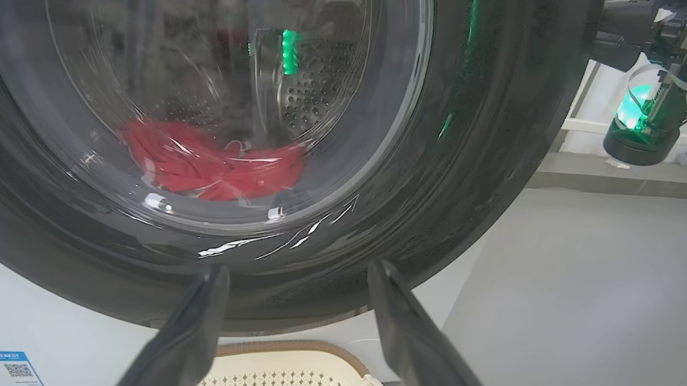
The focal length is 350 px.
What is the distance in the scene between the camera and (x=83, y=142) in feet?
0.964

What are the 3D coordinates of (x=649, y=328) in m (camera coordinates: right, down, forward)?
(0.679, 0.300, 0.787)

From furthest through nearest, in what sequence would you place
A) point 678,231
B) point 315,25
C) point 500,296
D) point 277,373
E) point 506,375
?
point 678,231 > point 500,296 > point 506,375 > point 277,373 > point 315,25

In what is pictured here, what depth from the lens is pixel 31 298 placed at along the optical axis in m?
0.309

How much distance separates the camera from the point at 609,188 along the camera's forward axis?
4.907 ft

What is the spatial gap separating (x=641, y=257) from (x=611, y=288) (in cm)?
26.0

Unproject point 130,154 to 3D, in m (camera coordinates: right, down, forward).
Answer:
(-0.204, -0.038, 0.328)

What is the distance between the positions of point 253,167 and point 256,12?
5.34 inches

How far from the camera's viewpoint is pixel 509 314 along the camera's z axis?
2.456 ft

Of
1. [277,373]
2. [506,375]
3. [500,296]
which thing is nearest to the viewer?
[277,373]

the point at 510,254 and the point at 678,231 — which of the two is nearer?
the point at 510,254

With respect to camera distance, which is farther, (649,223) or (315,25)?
(649,223)

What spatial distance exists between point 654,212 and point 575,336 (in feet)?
3.201

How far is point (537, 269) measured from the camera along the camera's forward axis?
92.0 centimetres

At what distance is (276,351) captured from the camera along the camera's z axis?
40.7 cm

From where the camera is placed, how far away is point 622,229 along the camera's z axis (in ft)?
3.958

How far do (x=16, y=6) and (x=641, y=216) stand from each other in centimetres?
170.8

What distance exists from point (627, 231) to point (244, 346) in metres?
1.322

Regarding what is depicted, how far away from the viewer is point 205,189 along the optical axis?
0.334 m

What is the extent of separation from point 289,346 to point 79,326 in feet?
0.769

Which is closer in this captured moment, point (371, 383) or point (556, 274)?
point (371, 383)

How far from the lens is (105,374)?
0.379m

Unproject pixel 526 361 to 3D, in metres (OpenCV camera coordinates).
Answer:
(0.336, 0.310, 0.640)
